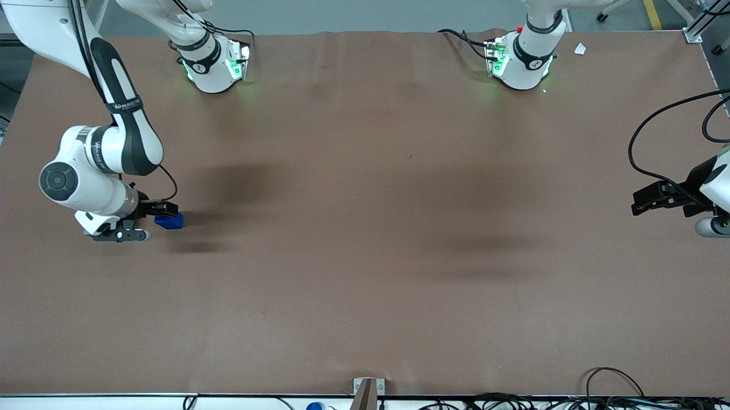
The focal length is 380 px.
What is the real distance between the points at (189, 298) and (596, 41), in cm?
160.0
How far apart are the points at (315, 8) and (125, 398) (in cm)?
239.9
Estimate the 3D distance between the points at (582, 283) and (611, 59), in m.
0.818
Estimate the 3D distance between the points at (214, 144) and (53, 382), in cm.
77.7
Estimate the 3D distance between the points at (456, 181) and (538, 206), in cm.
25.1
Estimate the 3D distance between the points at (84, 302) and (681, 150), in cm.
185.1
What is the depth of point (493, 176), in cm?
116.7
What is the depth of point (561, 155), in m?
1.187
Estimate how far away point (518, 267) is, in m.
1.061
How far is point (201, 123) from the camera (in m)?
1.261
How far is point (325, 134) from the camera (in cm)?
123.2
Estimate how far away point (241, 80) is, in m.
1.309
